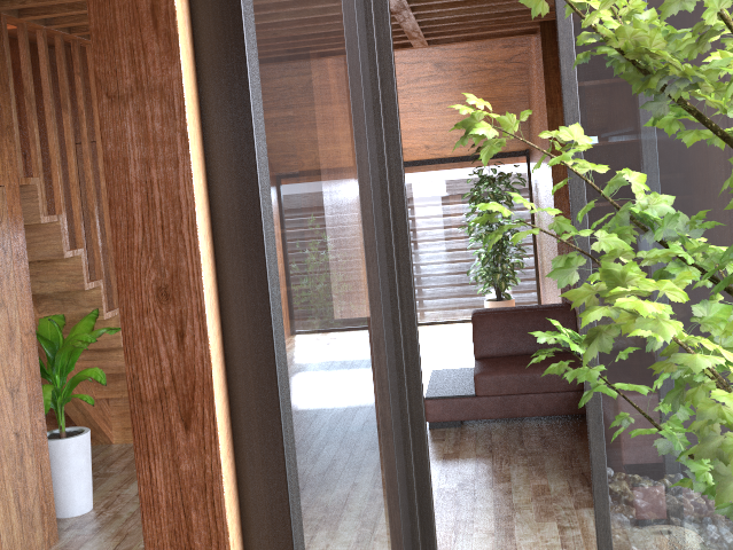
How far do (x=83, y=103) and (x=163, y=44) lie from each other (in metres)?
4.31

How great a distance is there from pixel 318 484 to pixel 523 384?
13.3 feet

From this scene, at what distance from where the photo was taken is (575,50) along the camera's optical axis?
10.1 ft

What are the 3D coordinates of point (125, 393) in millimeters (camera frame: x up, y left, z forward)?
(-680, 1383, 5831)

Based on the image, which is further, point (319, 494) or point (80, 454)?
point (80, 454)

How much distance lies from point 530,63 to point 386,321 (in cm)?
523

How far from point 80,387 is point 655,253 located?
4.20 meters

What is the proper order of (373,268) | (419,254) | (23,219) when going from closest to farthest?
1. (373,268)
2. (23,219)
3. (419,254)

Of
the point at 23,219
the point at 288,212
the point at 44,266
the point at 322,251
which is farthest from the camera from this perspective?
the point at 44,266

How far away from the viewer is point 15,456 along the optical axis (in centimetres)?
412

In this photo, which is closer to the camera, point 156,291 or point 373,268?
point 156,291

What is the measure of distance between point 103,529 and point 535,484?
1.95 metres

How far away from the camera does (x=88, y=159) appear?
5.20 meters

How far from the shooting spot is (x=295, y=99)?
5.93 ft

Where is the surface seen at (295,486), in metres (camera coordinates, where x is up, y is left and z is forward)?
(-0.25, 0.08, 1.22)

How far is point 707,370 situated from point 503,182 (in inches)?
289

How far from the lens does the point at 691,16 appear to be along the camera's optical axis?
3028 mm

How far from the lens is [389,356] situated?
119 inches

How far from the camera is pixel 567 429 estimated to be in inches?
219

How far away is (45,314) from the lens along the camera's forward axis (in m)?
5.19

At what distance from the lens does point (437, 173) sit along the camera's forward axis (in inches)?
373

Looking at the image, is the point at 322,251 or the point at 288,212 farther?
the point at 322,251

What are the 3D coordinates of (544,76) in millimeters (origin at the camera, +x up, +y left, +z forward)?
(1240, -1107, 6324)
